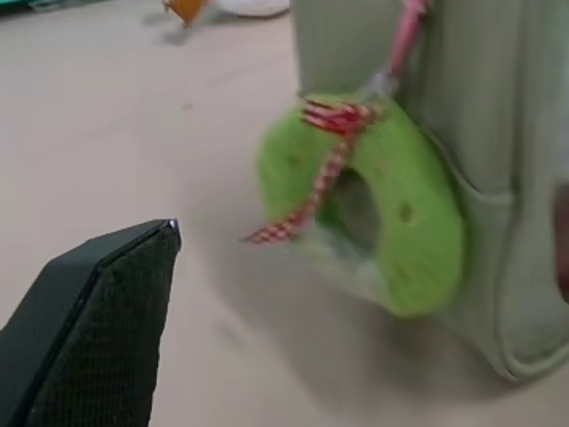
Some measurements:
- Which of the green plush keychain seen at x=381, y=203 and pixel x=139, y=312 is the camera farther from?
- the green plush keychain seen at x=381, y=203
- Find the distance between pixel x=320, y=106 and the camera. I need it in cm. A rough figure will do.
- The camera is 17cm from pixel x=320, y=106.
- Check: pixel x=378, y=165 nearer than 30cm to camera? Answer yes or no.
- Yes.
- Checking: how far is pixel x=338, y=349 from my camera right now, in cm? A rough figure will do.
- Around 20cm.
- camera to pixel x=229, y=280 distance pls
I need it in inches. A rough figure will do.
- About 9in.
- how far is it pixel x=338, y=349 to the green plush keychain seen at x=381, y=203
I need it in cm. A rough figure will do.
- I'd say 6cm.
